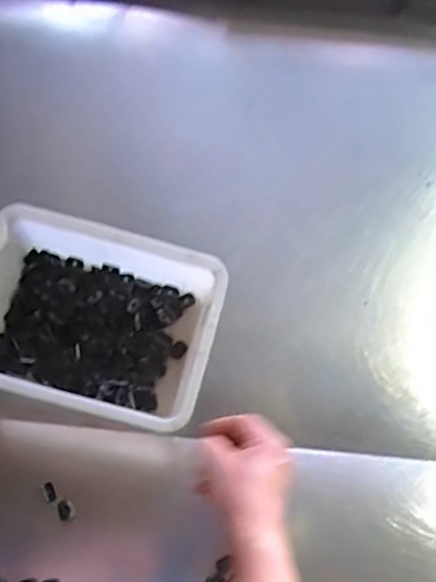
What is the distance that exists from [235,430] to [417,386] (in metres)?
0.249

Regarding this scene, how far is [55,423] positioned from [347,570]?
34.5 centimetres

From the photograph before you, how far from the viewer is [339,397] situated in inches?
25.88

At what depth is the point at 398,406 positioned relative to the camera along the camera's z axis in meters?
0.655

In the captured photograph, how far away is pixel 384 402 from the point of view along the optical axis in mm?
656

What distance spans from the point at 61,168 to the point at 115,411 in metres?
0.651

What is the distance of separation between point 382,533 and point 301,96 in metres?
0.511

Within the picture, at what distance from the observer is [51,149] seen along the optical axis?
1072 mm

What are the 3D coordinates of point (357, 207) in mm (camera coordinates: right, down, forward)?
(160, -89, 745)

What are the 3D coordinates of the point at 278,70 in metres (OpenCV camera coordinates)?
(0.071, -0.252, 0.802)

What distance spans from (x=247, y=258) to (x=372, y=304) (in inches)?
5.99

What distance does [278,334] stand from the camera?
0.691 metres

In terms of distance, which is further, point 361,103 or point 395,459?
point 361,103

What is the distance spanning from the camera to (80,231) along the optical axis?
62.7 cm

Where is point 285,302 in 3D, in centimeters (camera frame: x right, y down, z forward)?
(7.7, 1.8, 71.0)

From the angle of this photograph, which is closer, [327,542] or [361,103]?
[327,542]

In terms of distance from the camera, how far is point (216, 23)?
83.8 centimetres

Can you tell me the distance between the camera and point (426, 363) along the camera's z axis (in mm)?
678

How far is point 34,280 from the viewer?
2.147ft

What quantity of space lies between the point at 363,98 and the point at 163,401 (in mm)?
436
